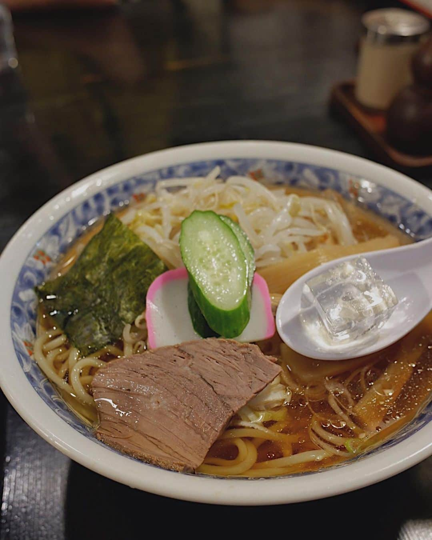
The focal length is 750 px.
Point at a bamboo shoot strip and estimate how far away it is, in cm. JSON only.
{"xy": [315, 259], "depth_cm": 35.8}
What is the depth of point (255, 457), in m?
0.31
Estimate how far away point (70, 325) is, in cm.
35.1
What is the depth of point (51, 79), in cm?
66.2
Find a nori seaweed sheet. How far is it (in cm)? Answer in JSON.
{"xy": [103, 287], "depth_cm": 36.0}
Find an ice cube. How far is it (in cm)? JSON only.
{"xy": [349, 299], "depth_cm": 32.7}
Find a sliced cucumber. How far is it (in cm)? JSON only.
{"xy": [217, 271], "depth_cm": 33.0}
